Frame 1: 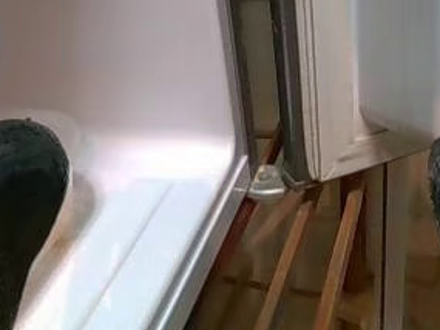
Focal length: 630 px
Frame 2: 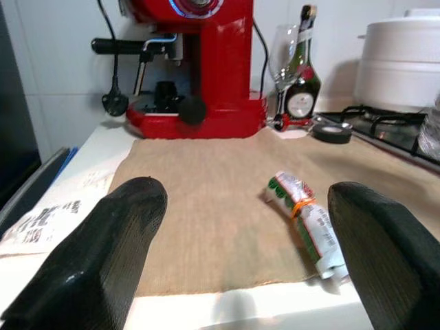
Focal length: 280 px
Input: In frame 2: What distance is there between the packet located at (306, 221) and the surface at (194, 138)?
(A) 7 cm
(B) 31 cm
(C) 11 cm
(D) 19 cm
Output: B
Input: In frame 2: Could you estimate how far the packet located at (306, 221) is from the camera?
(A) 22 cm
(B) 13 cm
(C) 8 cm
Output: A
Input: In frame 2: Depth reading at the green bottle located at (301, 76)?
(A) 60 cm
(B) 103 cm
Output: A
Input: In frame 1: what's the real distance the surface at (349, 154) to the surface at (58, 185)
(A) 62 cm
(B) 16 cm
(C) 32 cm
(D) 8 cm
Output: C
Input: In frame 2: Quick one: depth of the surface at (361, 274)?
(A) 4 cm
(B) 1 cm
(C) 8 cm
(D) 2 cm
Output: C
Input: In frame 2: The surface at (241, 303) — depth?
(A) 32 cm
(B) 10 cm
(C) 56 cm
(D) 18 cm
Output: D
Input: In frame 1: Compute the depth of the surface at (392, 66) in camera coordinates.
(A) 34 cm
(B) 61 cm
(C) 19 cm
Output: A
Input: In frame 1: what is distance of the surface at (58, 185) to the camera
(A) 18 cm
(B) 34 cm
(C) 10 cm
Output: C
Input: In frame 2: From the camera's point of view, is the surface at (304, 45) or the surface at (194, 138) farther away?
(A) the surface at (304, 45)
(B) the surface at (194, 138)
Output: A
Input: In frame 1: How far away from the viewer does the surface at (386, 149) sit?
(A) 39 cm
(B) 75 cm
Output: A
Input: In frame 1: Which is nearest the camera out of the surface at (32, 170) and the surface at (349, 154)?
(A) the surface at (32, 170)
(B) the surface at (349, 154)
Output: A
